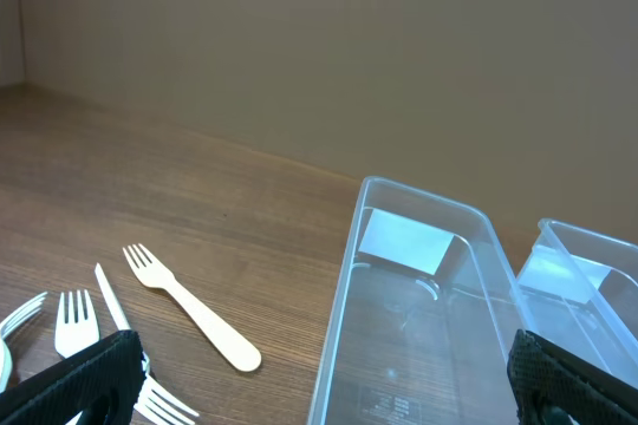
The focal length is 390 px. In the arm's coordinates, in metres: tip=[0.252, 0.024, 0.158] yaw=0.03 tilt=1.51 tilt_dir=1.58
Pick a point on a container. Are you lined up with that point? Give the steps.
Container: at (614, 331)
Where the gripper would land if it went straight down: below the picture
Offset right in the picture: about 0.263 m
Offset up in the picture: about 0.151 m
Picture right, in the arm's axes = (cos(yaw), sin(yaw)) = (cos(0.03), sin(0.03)) = (1.000, 0.030)
Picture up, in the arm's axes = (-sin(yaw), cos(yaw)) = (-0.030, 1.000)
Move = offset right * picture right + offset up * picture up = 0.263 * (1.000, 0.030) + 0.151 * (-0.030, 1.000) = (0.258, 0.159) m
New position = tip + move = (0.252, 0.024) + (0.258, 0.159) = (0.510, 0.183) m
Length of the move = sqrt(0.258^2 + 0.159^2) = 0.303 m
Lined up (within 0.02 m)? 0.303 >= 0.02, so no
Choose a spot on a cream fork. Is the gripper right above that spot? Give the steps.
Cream fork: at (155, 275)
Where the gripper would land if it went straight down: below the picture
Offset right in the picture: about -0.108 m
Offset up in the picture: about 0.193 m
Picture right, in the arm's axes = (cos(yaw), sin(yaw)) = (cos(0.03), sin(0.03)) = (1.000, 0.030)
Picture up, in the arm's axes = (-sin(yaw), cos(yaw)) = (-0.030, 1.000)
Move = offset right * picture right + offset up * picture up = -0.108 * (1.000, 0.030) + 0.193 * (-0.030, 1.000) = (-0.114, 0.190) m
New position = tip + move = (0.252, 0.024) + (-0.114, 0.190) = (0.138, 0.214) m
Length of the move = sqrt((-0.114)^2 + 0.190^2) = 0.222 m
Lined up (within 0.02 m)? 0.222 >= 0.02, so no
